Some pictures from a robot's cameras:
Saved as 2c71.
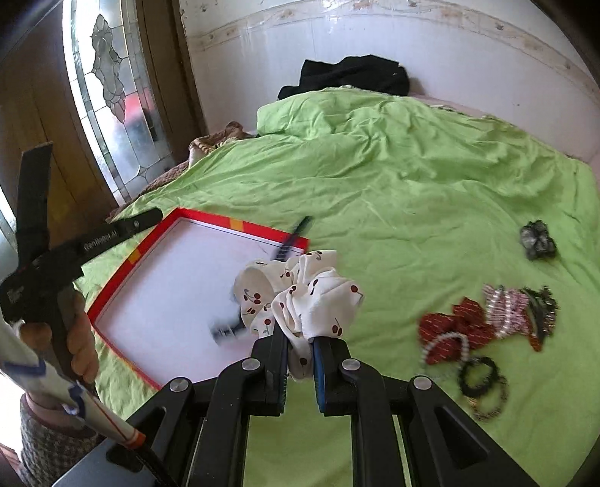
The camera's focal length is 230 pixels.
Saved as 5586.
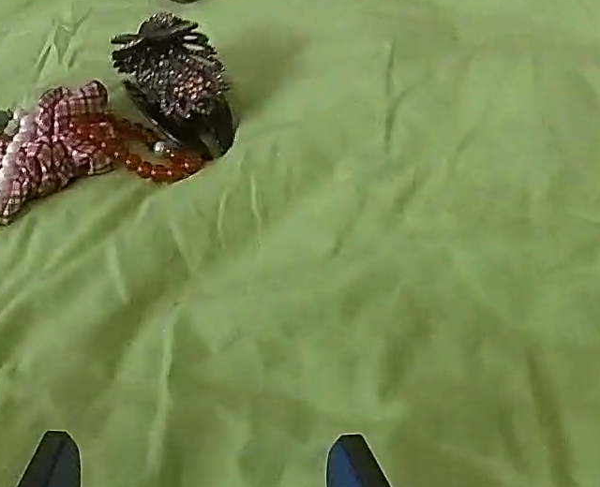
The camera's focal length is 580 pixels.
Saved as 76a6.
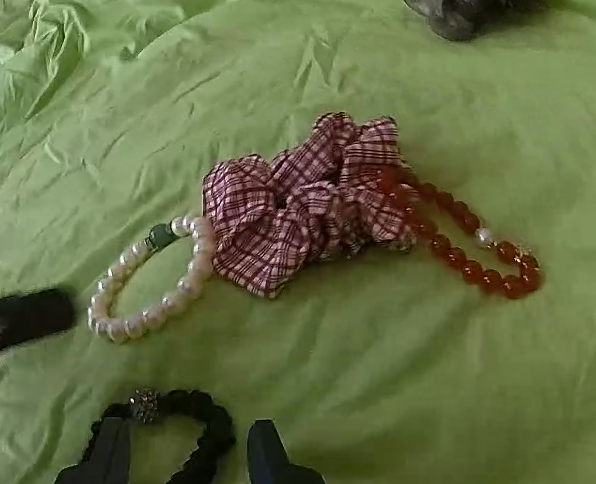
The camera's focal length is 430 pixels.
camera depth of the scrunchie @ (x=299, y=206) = 16.3 cm.
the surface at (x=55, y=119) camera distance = 40.5 cm.
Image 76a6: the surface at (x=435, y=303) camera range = 14.5 cm.
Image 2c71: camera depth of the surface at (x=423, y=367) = 20.5 cm.
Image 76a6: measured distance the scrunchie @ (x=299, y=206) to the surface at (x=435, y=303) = 6.1 cm.
